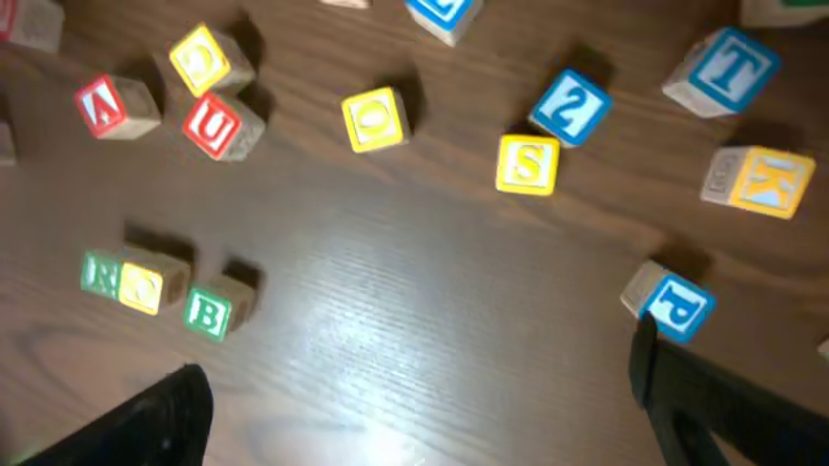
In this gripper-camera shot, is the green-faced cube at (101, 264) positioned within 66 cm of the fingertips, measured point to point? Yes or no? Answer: yes
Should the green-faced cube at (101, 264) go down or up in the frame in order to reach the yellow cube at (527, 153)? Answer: up
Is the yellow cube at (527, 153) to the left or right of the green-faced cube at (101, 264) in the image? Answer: right
